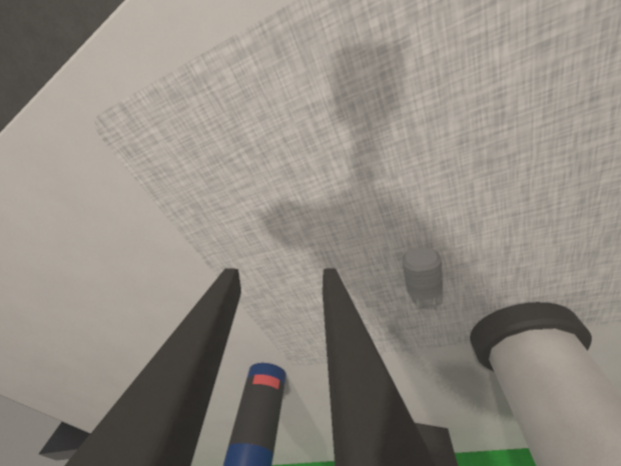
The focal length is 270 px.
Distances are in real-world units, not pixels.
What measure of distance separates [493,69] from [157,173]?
214mm

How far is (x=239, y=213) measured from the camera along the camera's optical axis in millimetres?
208

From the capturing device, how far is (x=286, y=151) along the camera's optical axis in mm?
176

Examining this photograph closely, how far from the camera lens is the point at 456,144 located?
0.16 meters

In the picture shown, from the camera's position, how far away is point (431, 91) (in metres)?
0.15

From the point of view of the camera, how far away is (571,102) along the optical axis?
145 mm

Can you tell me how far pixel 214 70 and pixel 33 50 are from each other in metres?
1.29

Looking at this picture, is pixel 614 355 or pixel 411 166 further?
pixel 614 355

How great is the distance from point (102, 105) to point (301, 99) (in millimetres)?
125

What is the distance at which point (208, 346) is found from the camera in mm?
76

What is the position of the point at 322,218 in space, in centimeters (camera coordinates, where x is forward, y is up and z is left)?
(20.4, 1.1, -0.9)

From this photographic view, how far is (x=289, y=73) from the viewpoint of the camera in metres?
0.15

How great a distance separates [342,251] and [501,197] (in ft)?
0.38

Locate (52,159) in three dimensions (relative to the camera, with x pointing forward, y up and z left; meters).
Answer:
(0.196, 0.052, 0.184)

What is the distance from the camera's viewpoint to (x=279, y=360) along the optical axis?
331 mm

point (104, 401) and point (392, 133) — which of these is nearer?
point (392, 133)
